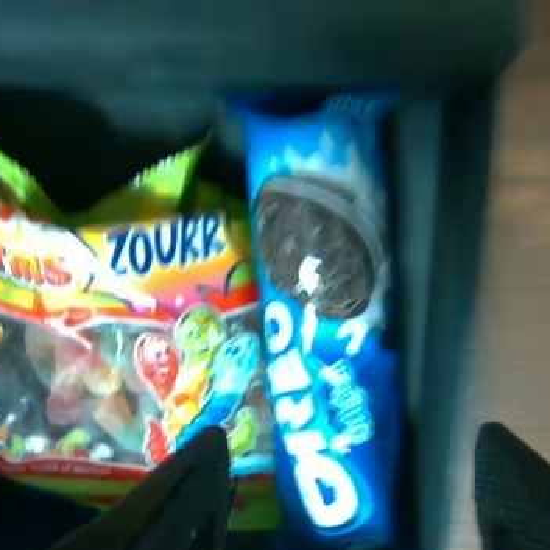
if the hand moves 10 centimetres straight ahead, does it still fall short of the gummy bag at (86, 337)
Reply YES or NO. NO.
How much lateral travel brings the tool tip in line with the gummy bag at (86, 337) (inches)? 3.3 inches left.
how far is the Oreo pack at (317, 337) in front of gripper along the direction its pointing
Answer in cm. About 6.5 centimetres.
